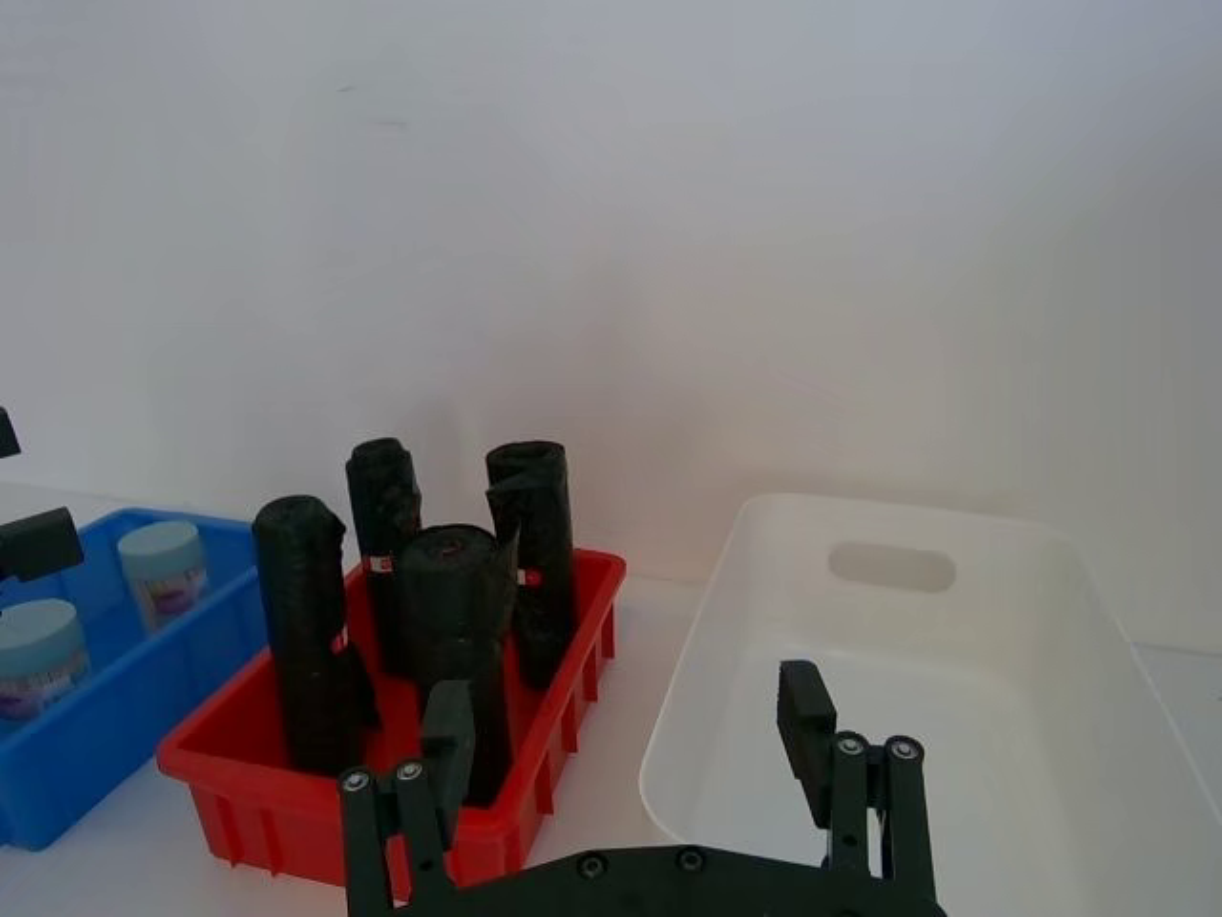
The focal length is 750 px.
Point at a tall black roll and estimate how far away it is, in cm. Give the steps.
Pixel: (298, 533)
Edges: (269, 643), (346, 630)
Size in pixels = √((346 − 269)² + (643 − 630)²) = 78 px
Physical size ≈ 3.8 cm
Depth = focal length × physical size ÷ size in pixels = 750 × 3.8 ÷ 78 = 36.5 cm
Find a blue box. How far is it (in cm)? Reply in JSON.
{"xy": [73, 753], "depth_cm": 38.5}
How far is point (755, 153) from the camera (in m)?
0.489
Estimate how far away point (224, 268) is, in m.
0.631
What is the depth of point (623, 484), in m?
0.606
